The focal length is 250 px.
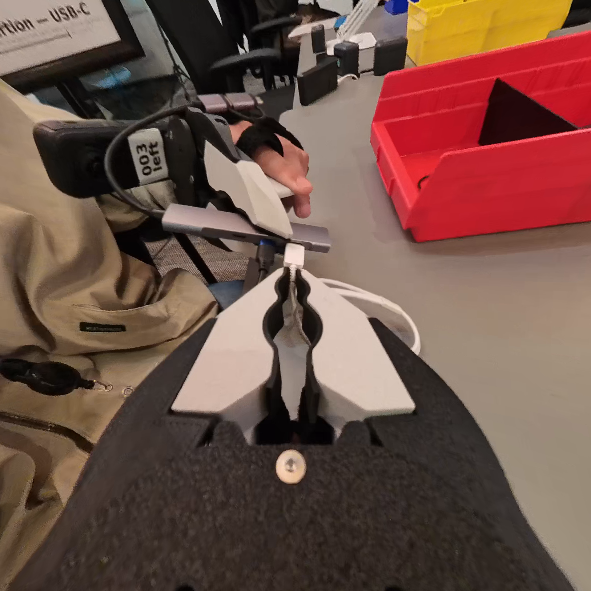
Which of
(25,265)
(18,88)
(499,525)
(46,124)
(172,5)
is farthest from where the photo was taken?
(172,5)

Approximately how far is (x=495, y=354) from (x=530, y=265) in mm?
108

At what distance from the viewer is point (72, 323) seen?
0.755ft

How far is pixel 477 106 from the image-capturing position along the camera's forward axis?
32.8cm

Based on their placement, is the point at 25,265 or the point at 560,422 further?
the point at 25,265

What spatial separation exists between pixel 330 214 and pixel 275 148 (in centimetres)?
16.1

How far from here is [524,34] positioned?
55.9cm

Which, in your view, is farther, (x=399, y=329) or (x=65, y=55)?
(x=65, y=55)

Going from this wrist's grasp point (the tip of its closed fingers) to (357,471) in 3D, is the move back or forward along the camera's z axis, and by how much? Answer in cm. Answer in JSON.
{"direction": "back", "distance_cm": 10.3}

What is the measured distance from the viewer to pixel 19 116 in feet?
0.734

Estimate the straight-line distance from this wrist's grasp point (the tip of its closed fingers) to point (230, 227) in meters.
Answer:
0.047

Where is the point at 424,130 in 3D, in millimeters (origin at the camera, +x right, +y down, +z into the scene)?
(183, -233, 351)

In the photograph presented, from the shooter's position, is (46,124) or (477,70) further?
(477,70)

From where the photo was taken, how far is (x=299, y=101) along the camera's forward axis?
0.629 meters

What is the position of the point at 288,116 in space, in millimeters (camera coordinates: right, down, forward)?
(-16, -407, 564)

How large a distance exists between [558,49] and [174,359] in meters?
0.507

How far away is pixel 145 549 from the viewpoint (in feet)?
0.130

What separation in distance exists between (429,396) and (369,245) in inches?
9.51

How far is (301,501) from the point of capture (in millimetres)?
45

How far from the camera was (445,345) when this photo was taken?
0.206 m

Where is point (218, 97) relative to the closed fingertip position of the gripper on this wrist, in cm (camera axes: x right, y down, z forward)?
(-6.1, -14.4, 4.7)

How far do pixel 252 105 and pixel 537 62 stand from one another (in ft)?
1.173

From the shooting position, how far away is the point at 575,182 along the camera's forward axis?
8.30 inches

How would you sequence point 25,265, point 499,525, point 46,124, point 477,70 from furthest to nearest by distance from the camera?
point 477,70, point 25,265, point 46,124, point 499,525

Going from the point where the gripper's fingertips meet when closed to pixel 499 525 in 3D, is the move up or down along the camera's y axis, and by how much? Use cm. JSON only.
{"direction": "down", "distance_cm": 5.7}

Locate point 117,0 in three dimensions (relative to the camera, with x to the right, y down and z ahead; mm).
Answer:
(-269, -446, 375)

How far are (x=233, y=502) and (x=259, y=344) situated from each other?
44mm
